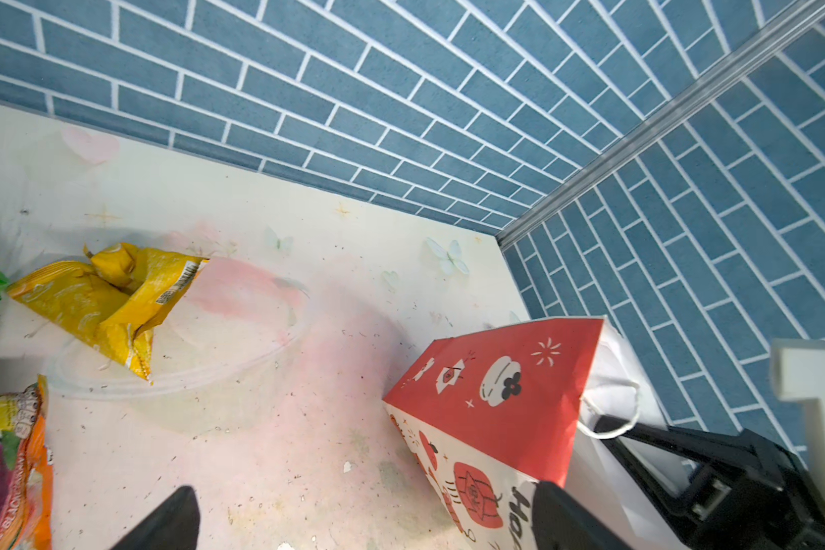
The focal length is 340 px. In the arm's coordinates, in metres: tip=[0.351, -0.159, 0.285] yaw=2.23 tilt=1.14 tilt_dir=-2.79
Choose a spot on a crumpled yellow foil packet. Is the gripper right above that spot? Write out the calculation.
Crumpled yellow foil packet: pixel (112, 296)
Where the gripper would land: (180, 530)
Gap right in the picture: about -0.103 m
Gap up in the picture: about 0.156 m
Picture right, in the arm's axes = (cos(yaw), sin(yaw)) = (cos(2.23), sin(2.23)) = (-0.612, 0.790)
Picture up, in the arm's axes = (-sin(yaw), cos(yaw)) = (-0.790, -0.612)
Move = gap right * picture right + gap up * picture up = -0.103 * (-0.612, 0.790) + 0.156 * (-0.790, -0.612) = (-0.060, -0.177) m
Target = tip + move = (0.351, -0.159) + (-0.060, -0.177) = (0.291, -0.336) m
Distance to move = sqrt((-0.060)^2 + (-0.177)^2) = 0.187 m
Lined up (within 0.02 m)? 0.187 >= 0.02, so no
